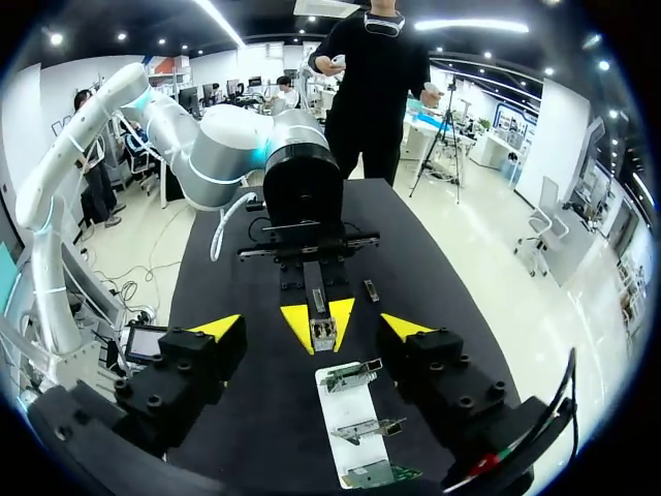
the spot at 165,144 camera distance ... 0.290 m
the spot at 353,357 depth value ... 0.333 m
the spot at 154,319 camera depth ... 1.060 m
